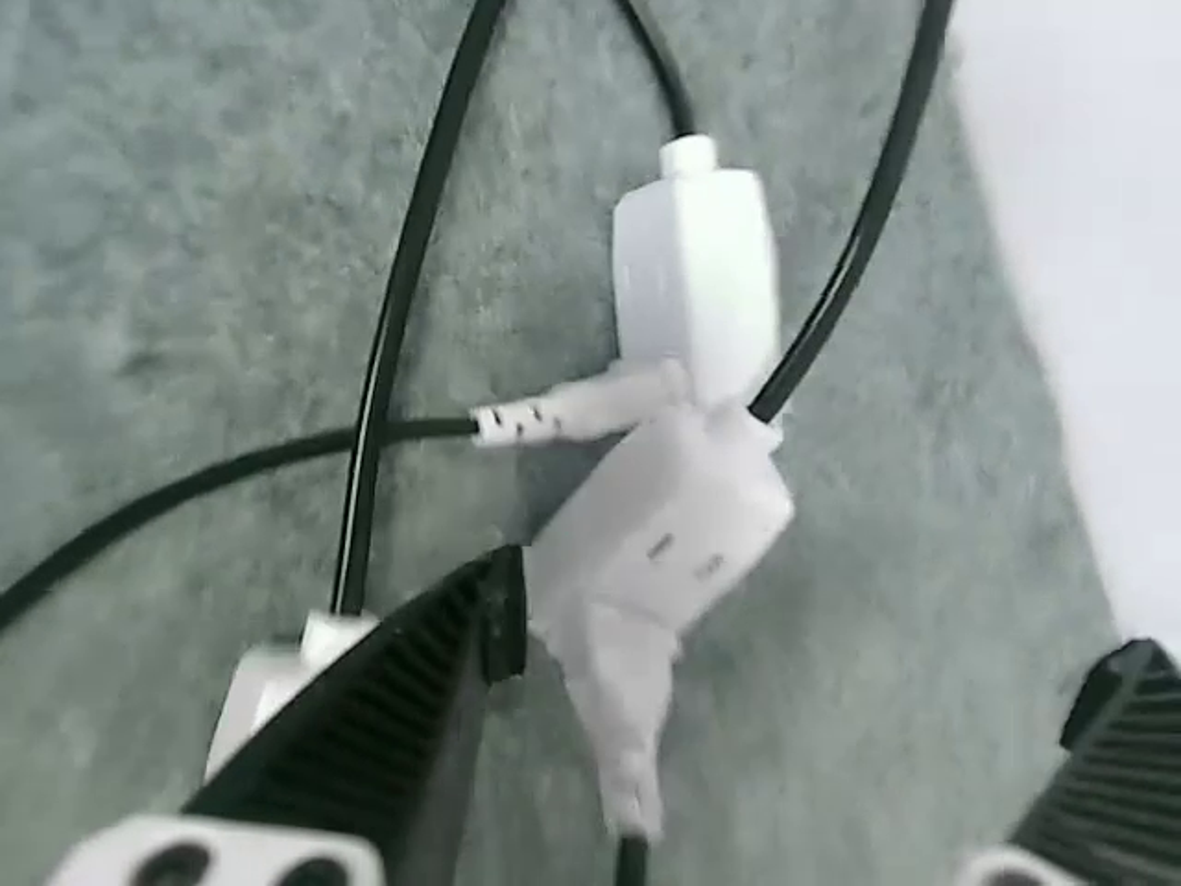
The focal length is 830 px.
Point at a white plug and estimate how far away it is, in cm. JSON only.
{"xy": [691, 240], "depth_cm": 15.1}
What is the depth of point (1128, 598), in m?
0.299
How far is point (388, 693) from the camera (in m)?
0.094
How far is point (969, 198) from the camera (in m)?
0.236
